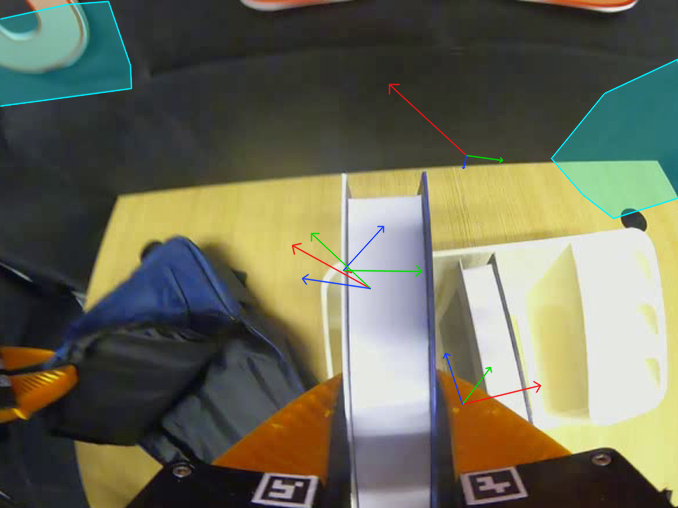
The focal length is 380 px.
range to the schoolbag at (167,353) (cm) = 33.0
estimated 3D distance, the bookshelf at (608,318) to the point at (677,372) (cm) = 28.2
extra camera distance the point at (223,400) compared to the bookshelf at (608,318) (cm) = 12.4
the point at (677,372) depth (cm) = 37.9
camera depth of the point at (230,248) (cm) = 62.2
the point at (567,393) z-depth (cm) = 36.4
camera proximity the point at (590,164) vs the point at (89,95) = point at (89,95)
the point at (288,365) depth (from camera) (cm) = 42.8
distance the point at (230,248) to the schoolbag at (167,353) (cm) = 31.6
